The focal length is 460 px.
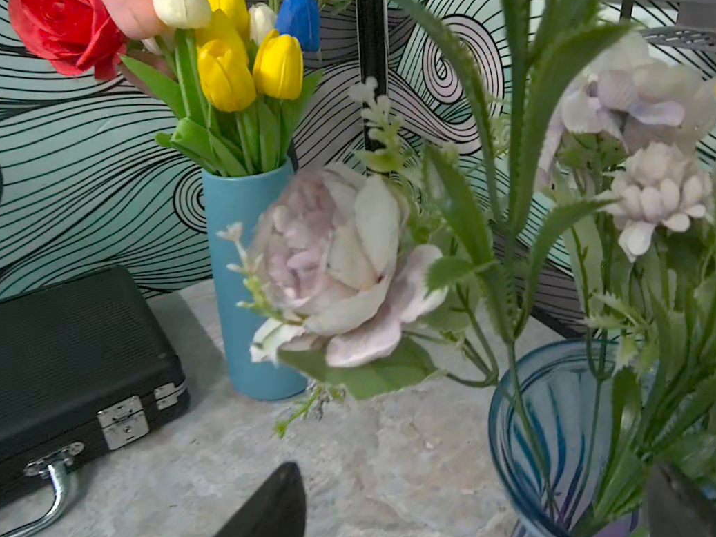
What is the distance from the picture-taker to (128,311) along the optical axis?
528 mm

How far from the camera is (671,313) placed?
0.418 feet

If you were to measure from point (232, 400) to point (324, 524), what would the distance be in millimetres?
165

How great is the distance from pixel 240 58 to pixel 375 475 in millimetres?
328

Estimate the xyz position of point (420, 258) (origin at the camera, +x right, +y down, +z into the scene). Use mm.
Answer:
(19, -3, 133)

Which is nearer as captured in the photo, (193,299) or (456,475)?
(456,475)

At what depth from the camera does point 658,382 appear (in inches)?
5.15

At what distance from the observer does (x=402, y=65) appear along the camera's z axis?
0.699 m

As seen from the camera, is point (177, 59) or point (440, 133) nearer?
point (177, 59)

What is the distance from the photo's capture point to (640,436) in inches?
5.51

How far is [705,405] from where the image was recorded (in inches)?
4.74

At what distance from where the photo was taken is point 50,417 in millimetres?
429

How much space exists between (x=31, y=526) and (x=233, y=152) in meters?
0.293

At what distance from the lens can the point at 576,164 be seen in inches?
6.71

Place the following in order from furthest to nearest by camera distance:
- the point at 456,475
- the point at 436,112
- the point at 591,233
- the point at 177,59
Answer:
the point at 436,112, the point at 456,475, the point at 177,59, the point at 591,233

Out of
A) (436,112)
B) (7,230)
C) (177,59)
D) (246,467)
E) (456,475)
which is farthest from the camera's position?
(436,112)

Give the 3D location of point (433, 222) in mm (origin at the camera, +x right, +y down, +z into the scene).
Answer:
(24, -13, 139)

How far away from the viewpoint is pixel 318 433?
467 mm

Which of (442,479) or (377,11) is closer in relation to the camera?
(442,479)

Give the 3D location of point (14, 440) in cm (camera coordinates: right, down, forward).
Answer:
(-24.1, 11.4, 41.9)

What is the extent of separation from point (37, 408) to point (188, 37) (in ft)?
0.954

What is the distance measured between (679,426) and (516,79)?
0.368ft

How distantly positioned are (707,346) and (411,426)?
0.366 meters
